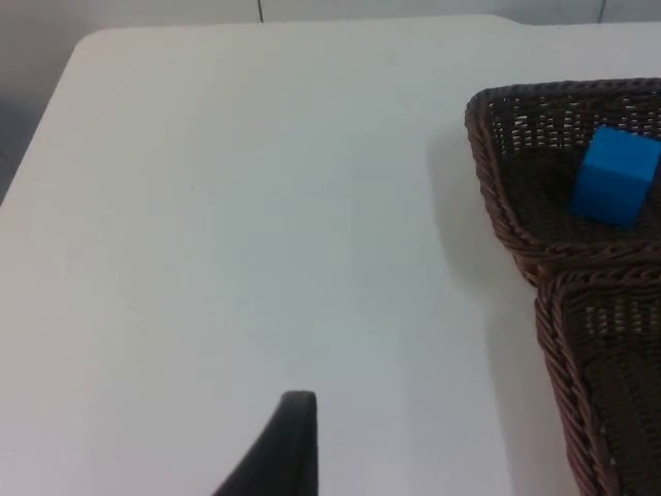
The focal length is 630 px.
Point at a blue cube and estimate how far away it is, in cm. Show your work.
Pixel: (617, 177)
Edge pixels: (600, 221), (630, 131)
Span in pixels = √((630 − 600)² + (221 − 131)²) = 95 px
Real span ≈ 7.1 cm
Depth = focal length × real span / span in pixels = 630 × 7.1 / 95 = 47.1 cm
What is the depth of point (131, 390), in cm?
43.9
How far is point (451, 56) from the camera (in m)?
0.688
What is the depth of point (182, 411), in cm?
42.7
